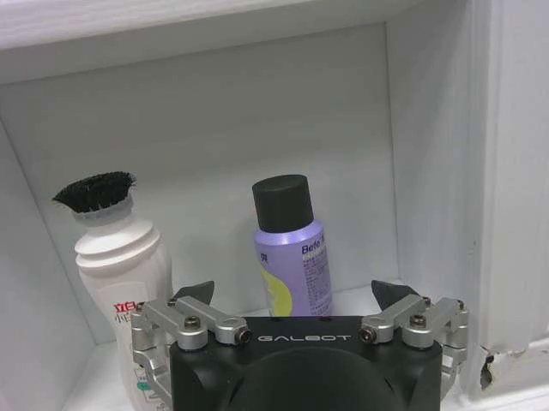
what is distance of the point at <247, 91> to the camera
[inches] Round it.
9 inches
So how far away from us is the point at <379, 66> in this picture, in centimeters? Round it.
23 centimeters
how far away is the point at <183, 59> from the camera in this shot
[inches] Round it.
9 inches
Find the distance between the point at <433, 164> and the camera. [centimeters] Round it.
19 centimeters
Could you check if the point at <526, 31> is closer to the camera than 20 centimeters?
yes
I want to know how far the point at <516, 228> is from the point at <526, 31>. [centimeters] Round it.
8 centimeters
